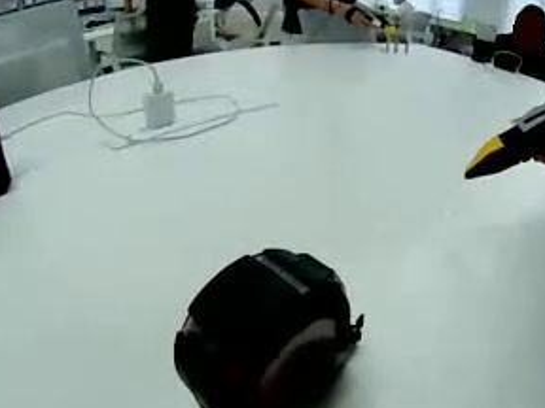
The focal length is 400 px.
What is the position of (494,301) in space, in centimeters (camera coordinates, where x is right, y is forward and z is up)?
(17.2, 27.0, -7.0)

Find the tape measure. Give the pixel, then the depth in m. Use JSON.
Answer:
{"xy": [267, 342], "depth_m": 0.146}

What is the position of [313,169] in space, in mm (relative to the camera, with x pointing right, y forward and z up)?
(46, 461, 41)

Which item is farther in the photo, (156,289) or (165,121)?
(165,121)

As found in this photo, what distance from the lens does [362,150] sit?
1.709 feet

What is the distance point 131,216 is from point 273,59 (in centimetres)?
89.5

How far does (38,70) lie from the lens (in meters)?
1.01

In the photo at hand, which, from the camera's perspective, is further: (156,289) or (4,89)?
(4,89)

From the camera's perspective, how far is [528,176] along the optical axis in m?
0.49

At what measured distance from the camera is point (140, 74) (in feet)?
3.25

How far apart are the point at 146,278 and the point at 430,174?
1.140 feet

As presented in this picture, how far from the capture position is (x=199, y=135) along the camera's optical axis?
0.56 meters

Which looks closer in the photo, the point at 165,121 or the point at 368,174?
the point at 368,174

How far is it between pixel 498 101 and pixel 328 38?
0.90 meters

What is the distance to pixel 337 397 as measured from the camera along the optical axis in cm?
20.4

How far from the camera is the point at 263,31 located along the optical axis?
3.49 metres

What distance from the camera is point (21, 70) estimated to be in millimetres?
969

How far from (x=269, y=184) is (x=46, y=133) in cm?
46.1
